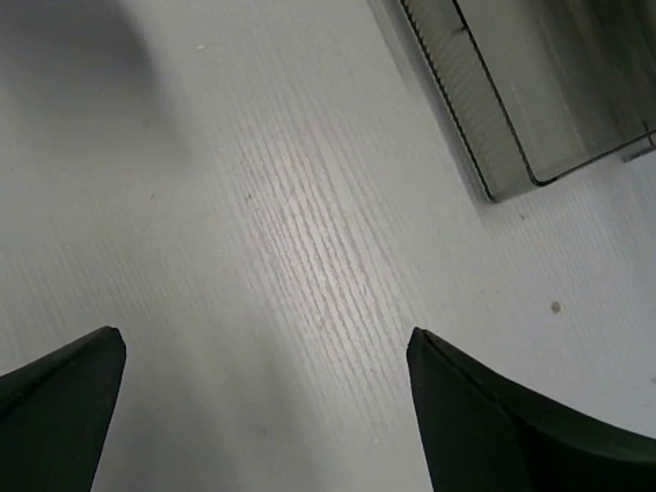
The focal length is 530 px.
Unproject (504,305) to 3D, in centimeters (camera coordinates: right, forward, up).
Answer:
(10.1, 31.1, -3.5)

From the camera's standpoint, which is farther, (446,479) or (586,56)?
(586,56)

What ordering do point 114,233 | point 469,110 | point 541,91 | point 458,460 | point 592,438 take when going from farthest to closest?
point 541,91 > point 469,110 > point 114,233 > point 458,460 > point 592,438

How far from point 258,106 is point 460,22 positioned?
113mm

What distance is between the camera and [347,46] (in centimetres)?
31.8

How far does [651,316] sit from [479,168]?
5.34 inches

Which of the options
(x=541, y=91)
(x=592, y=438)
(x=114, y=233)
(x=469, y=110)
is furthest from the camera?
(x=541, y=91)

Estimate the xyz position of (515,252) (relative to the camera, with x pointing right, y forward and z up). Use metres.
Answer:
(0.108, 0.317, -0.004)

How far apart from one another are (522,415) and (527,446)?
1.0cm

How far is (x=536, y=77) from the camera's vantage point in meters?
0.333

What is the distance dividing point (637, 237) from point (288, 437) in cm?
23.7

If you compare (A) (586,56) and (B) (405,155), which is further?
(A) (586,56)

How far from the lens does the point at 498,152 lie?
0.292m

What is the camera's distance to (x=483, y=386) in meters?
0.103

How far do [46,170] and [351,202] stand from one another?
0.556ft

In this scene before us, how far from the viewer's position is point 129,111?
0.962 feet

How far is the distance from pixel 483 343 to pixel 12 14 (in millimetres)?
323

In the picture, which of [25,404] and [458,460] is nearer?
[25,404]

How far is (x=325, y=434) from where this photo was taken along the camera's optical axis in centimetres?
28.6

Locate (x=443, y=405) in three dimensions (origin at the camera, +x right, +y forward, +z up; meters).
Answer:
(0.026, 0.120, -0.036)

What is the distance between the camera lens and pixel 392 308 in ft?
0.987

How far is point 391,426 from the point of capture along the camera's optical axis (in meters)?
0.292

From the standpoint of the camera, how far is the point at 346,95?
1.029 ft
